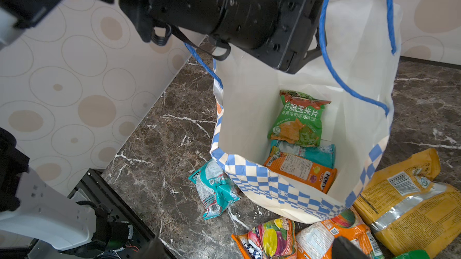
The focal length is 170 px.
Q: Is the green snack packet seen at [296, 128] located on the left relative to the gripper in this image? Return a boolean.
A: False
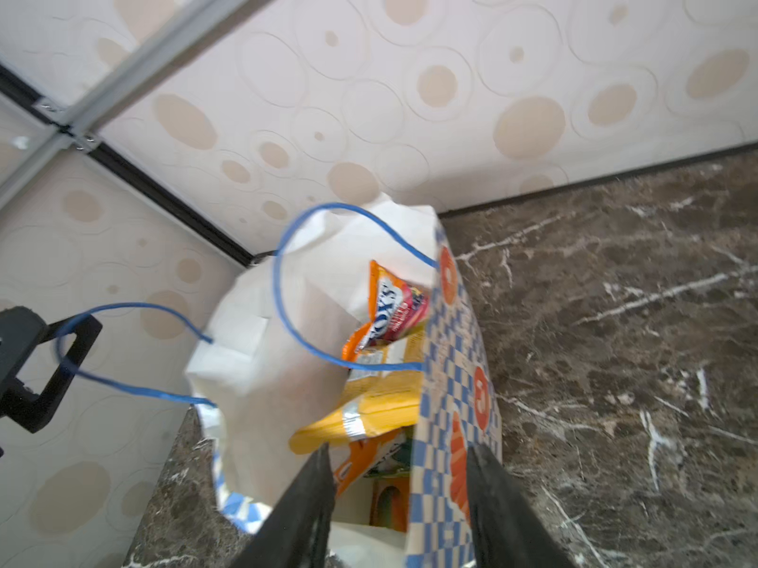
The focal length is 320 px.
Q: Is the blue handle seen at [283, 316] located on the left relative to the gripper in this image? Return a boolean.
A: True
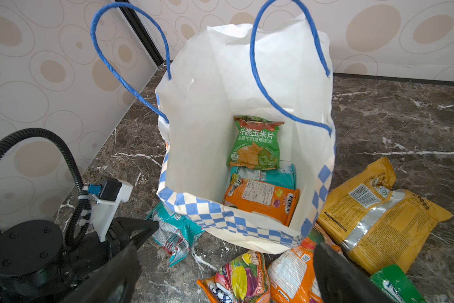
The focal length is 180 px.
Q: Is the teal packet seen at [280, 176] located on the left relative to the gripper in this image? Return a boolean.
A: False
